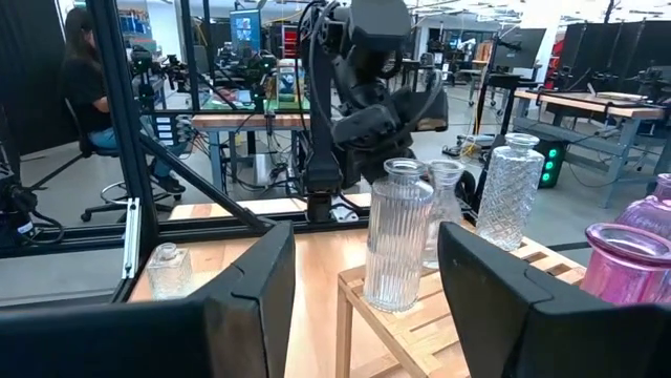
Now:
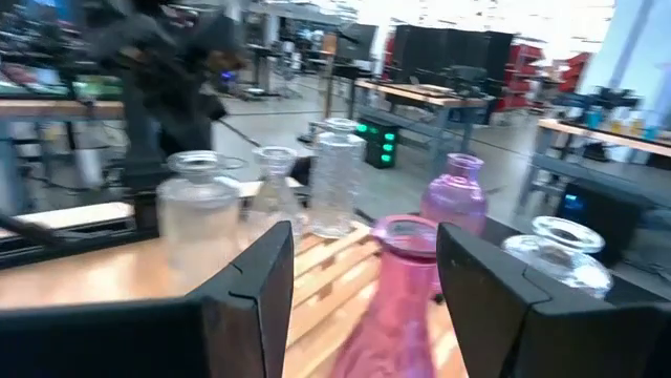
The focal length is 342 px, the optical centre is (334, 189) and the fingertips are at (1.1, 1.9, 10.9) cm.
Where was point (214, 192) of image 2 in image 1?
[411, 193]
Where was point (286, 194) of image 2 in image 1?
[452, 205]
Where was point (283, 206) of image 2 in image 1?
[448, 215]
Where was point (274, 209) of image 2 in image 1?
[439, 217]
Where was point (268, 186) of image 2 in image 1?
[437, 196]
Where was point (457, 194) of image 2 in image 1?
[667, 219]
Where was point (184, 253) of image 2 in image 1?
[381, 241]
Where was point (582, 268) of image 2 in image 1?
out of view
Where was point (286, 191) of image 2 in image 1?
[453, 202]
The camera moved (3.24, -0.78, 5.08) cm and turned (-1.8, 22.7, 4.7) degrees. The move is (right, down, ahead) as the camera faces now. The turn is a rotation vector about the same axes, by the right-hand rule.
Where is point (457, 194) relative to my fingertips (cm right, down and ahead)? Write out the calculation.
Match in image 1: (667, 219)
Lens distortion: small, but the parallax is too slight for a reliable depth
Depth by eye: about 32.2 cm
Right of the camera = (x - centre x) * depth / focal length = (457 - 334) * 32.2 / 342 = 11.6 cm
Down from the camera = (y - centre y) * depth / focal length = (194 - 189) * 32.2 / 342 = 0.5 cm
From the fingertips = (right, down, depth) - fingertips = (11.6, 0.5, 32.2) - (1.1, 1.9, 10.9) = (10.5, -1.4, 21.3) cm
Between the fingers? no
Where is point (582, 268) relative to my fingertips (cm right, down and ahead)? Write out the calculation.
Match in image 1: out of view, so can't triangulate
Depth by eye: about 26.6 cm
Right of the camera: about 19.6 cm
Down from the camera: about 6.2 cm
From the fingertips = (right, down, depth) - fingertips = (19.6, 6.2, 26.6) - (1.1, 1.9, 10.9) = (18.5, 4.3, 15.7) cm
Between the fingers? no
